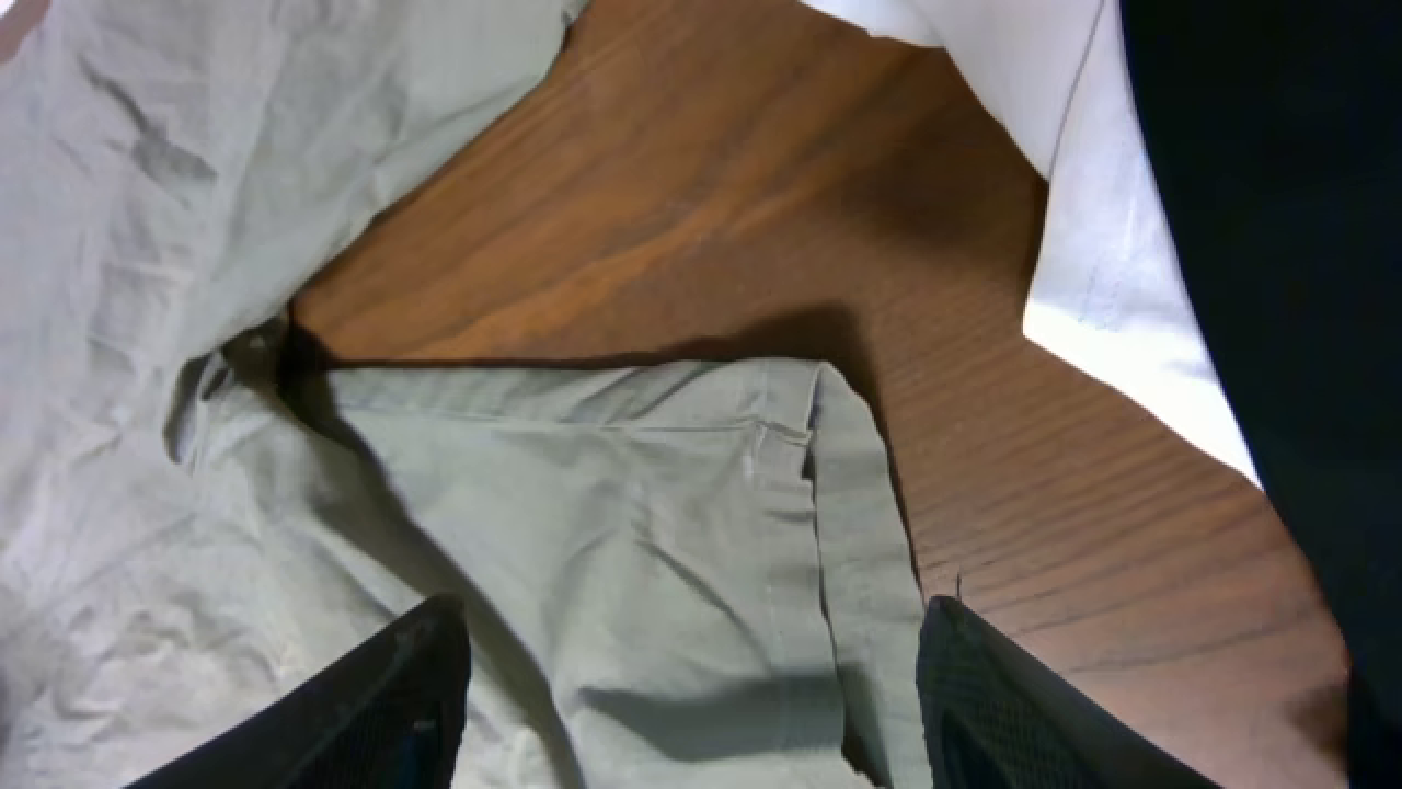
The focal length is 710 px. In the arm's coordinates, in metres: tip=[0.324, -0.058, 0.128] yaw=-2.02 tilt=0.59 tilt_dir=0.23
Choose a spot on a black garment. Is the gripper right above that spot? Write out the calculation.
Black garment: at (1262, 75)
Spot straight below the gripper: (868, 512)
Error right in the picture: about 0.091 m
Error up in the picture: about 0.105 m
Picture right, in the arm's axes = (cos(yaw), sin(yaw)) = (cos(-2.02), sin(-2.02)) = (-0.434, -0.901)
Picture up, in the arm's axes = (-sin(yaw), cos(yaw)) = (0.901, -0.434)
Move = error right * picture right + error up * picture up = 0.091 * (-0.434, -0.901) + 0.105 * (0.901, -0.434) = (0.055, -0.128) m
New position = tip + move = (0.324, -0.058) + (0.055, -0.128) = (0.379, -0.186) m
Distance to move = sqrt(0.055^2 + (-0.128)^2) = 0.139 m
Lined up (within 0.02 m)? 0.139 >= 0.02, so no
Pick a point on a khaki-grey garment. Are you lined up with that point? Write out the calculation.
Khaki-grey garment: at (649, 516)
Spot straight below the gripper: (868, 512)
Error right in the picture: about -0.077 m
Error up in the picture: about -0.007 m
Picture right, in the arm's axes = (cos(yaw), sin(yaw)) = (cos(-2.02), sin(-2.02)) = (-0.434, -0.901)
Picture up, in the arm's axes = (-sin(yaw), cos(yaw)) = (0.901, -0.434)
Move = error right * picture right + error up * picture up = -0.077 * (-0.434, -0.901) + (-0.007) * (0.901, -0.434) = (0.027, 0.072) m
New position = tip + move = (0.324, -0.058) + (0.027, 0.072) = (0.351, 0.014) m
Distance to move = sqrt(0.027^2 + 0.072^2) = 0.077 m
Lined up (within 0.02 m)? 0.077 >= 0.02, so no
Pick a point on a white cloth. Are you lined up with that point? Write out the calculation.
White cloth: at (1035, 47)
Spot straight below the gripper: (868, 512)
Error right in the picture: about 0.048 m
Error up in the picture: about 0.126 m
Picture right, in the arm's axes = (cos(yaw), sin(yaw)) = (cos(-2.02), sin(-2.02)) = (-0.434, -0.901)
Picture up, in the arm's axes = (-sin(yaw), cos(yaw)) = (0.901, -0.434)
Move = error right * picture right + error up * picture up = 0.048 * (-0.434, -0.901) + 0.126 * (0.901, -0.434) = (0.093, -0.098) m
New position = tip + move = (0.324, -0.058) + (0.093, -0.098) = (0.417, -0.156) m
Distance to move = sqrt(0.093^2 + (-0.098)^2) = 0.135 m
Lined up (within 0.02 m)? 0.135 >= 0.02, so no
